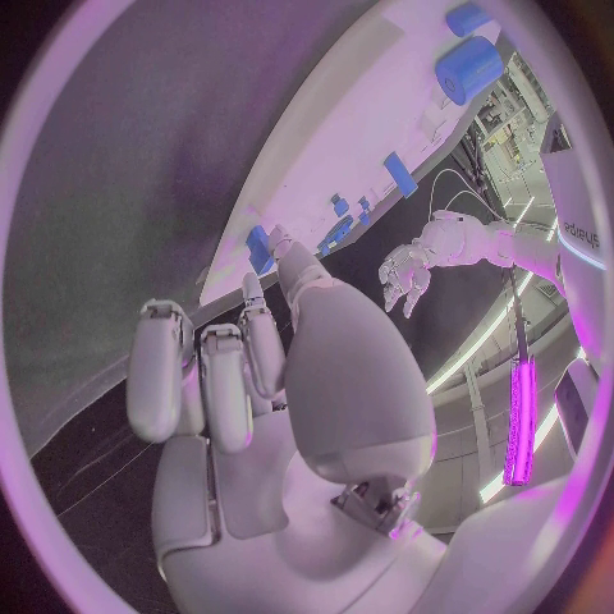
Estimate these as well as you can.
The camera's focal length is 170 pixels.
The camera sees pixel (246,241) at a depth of 13.2 centimetres.
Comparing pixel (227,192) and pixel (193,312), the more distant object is pixel (193,312).
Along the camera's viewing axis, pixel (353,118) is 6.6 centimetres out.
